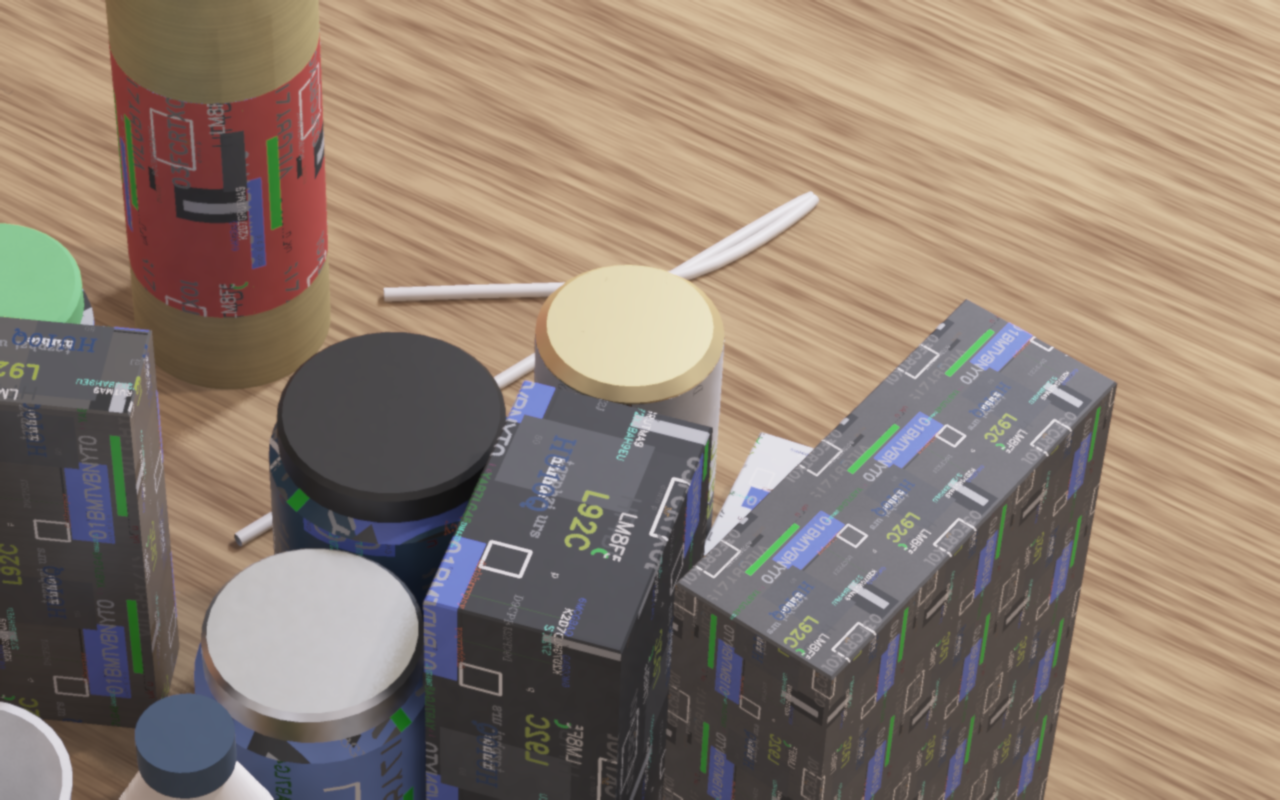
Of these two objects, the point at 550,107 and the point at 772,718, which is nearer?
the point at 772,718

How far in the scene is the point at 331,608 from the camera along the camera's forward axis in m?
1.299

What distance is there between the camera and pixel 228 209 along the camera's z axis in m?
1.441

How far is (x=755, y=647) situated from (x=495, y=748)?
15.3cm

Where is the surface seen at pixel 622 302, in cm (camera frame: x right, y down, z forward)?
(-0.6, -3.4, 138.1)

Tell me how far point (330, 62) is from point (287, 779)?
438 millimetres

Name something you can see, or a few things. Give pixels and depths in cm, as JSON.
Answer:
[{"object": "box", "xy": [564, 604], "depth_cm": 124.2}]

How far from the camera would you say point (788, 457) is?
57.46 inches

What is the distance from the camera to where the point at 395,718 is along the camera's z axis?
1.290m

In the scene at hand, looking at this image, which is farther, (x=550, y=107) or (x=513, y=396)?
(x=550, y=107)

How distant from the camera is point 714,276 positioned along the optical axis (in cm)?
156.1

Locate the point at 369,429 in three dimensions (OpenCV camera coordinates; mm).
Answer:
(-91, 10, 1331)

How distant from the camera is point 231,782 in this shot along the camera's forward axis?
120.1 cm

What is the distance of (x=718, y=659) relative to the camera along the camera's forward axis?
3.867ft

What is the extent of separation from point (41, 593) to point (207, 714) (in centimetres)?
17.5

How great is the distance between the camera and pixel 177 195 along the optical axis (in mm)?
1438

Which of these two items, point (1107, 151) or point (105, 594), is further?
point (1107, 151)

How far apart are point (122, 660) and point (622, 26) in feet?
1.364
